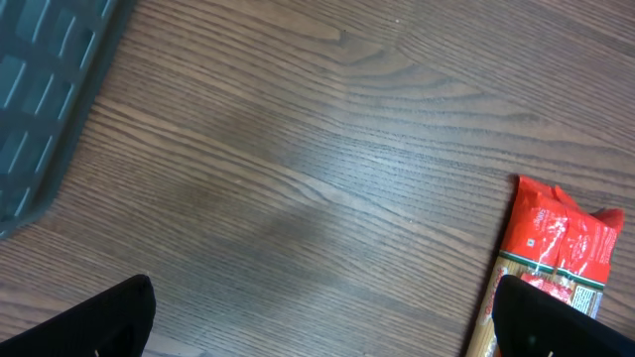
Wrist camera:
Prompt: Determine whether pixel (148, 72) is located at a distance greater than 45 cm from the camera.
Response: No.

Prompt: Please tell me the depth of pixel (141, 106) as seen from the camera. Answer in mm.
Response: 255

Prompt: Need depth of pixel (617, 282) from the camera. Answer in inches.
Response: 11.2

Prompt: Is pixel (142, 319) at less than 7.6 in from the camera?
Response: Yes.

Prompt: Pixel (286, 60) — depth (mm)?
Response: 264

